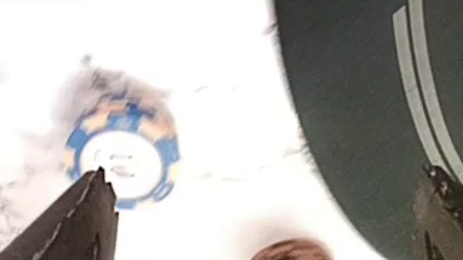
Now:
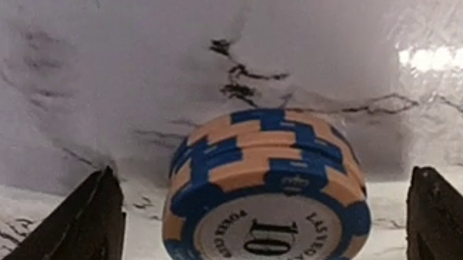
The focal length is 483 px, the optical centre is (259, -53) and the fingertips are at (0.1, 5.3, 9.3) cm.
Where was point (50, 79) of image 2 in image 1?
[8, 88]
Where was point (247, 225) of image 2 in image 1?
[108, 155]
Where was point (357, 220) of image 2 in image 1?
[171, 153]
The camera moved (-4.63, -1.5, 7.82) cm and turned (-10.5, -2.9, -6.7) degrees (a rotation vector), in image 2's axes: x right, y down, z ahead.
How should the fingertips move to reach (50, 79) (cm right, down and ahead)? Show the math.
Same point in image 1: (8, 88)
Lens distortion: too large to triangulate
Depth: about 8.5 cm
Right of the camera: about -4.0 cm
Down from the camera: about 2.5 cm
Offset = (right, down, depth) - fingertips = (-4.0, 2.5, 8.5) - (0.1, 5.3, 9.3) = (-4.1, -2.8, -0.8) cm
Is that point where the fingertips would close? no
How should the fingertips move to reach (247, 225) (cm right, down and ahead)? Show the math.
Same point in image 1: (108, 155)
Lens distortion: noticeable, but triangulation still works here
Corrected for the turn = (108, 155) rotated by (10.5, 2.9, 6.7) degrees = (125, 39)
Shift in y = 39 - 225 = -186 px
Pixels from centre = 39 - (-53) = 92 px
Depth = (focal length * move down - pixels from centre * move ahead) / shift = (483 * (-1.5) - 92 * 7.82) / (-186) = (-724.5 - 719.44) / (-186) = -1443.94 / (-186) = 7.8 cm
Right of the camera: about -0.2 cm
Down from the camera: about 5.0 cm
Offset = (right, down, depth) - fingertips = (-0.2, 5.0, 7.8) - (0.1, 5.3, 9.3) = (-0.3, -0.3, -1.5) cm
Is that point where the fingertips would close? yes
